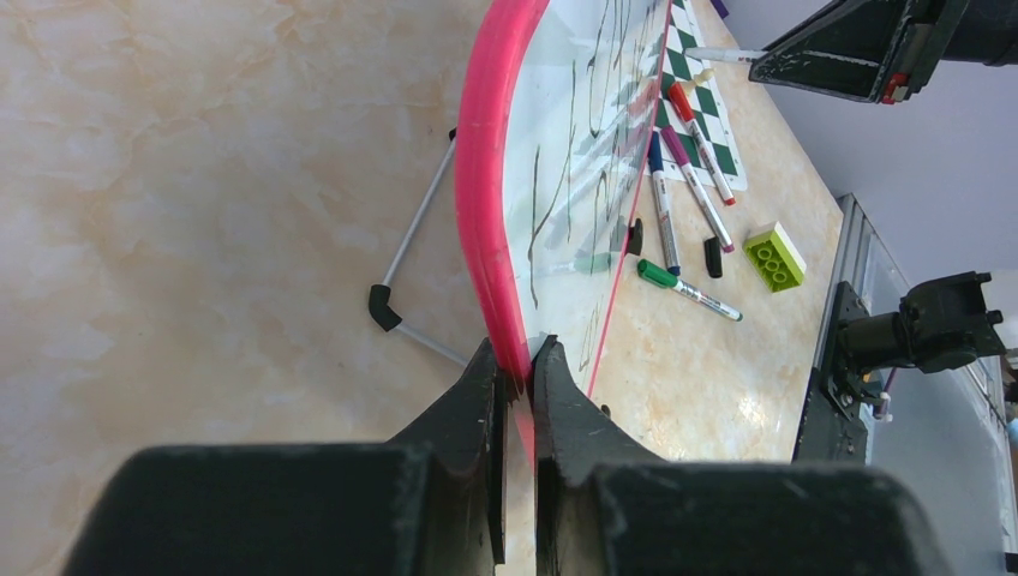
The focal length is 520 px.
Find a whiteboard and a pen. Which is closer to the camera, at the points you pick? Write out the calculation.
Whiteboard: pixel (563, 71), depth ≈ 10.7 cm
Pen: pixel (669, 137), depth ≈ 51.1 cm
Compare the depths: 10.7 < 51.1
Answer: whiteboard
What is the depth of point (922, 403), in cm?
74.4
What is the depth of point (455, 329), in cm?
30.5
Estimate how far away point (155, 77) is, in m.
0.245
